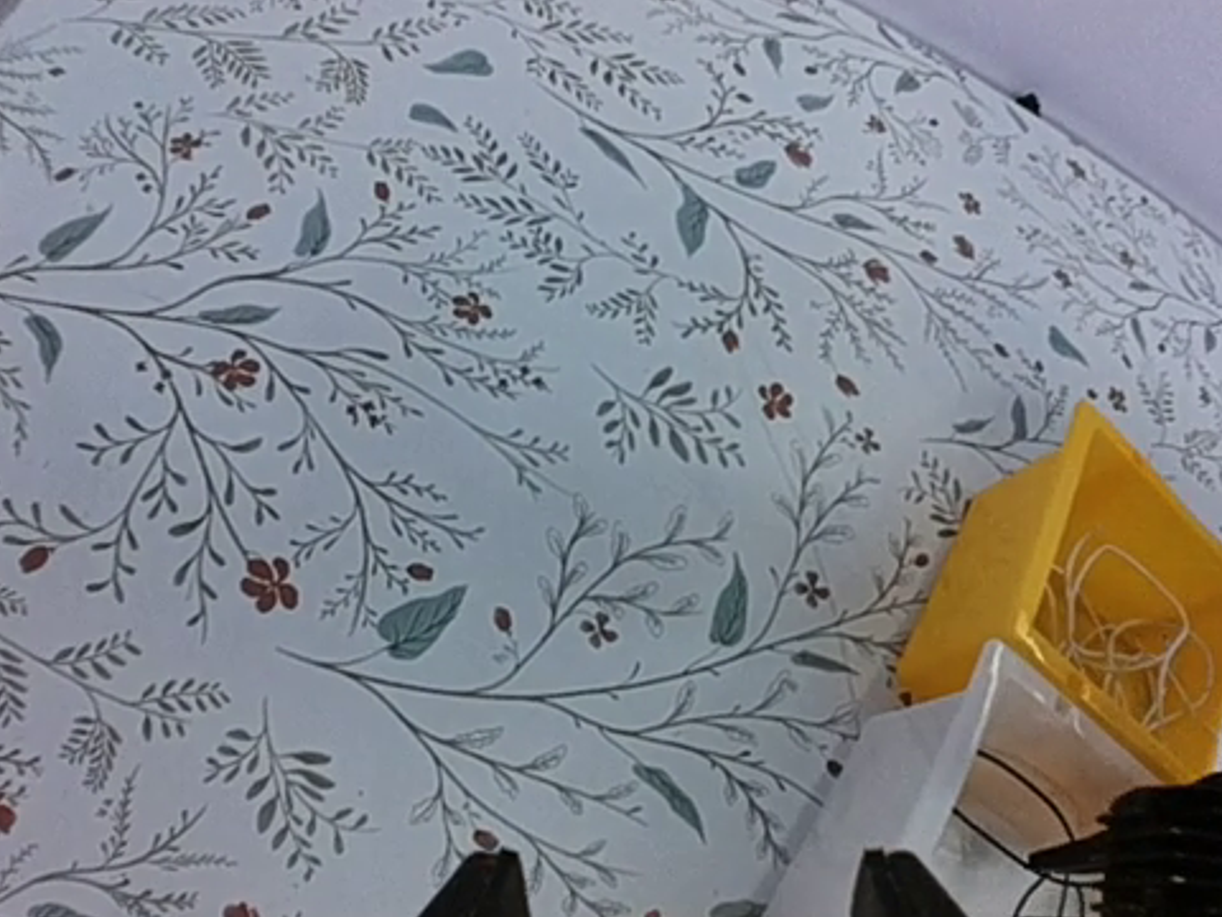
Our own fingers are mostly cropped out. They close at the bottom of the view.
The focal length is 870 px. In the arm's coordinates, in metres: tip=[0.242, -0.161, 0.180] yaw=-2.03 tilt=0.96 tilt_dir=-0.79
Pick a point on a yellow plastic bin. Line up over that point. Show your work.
Yellow plastic bin: at (1095, 490)
Spot straight below the gripper: (449, 846)
Error right in the image: about 0.233 m
Error up in the image: about 0.133 m
Image right, in the arm's axes = (cos(yaw), sin(yaw)) = (cos(-2.03), sin(-2.03)) = (-0.443, -0.896)
Image up, in the arm's axes = (-sin(yaw), cos(yaw)) = (0.896, -0.443)
Move = error right * image right + error up * image up = 0.233 * (-0.443, -0.896) + 0.133 * (0.896, -0.443) = (0.016, -0.268) m
New position = tip + move = (0.242, -0.161) + (0.016, -0.268) = (0.258, -0.429) m
Distance to move = sqrt(0.016^2 + (-0.268)^2) = 0.268 m
Lined up before moving (within 0.02 m)? 0.268 >= 0.02, so no
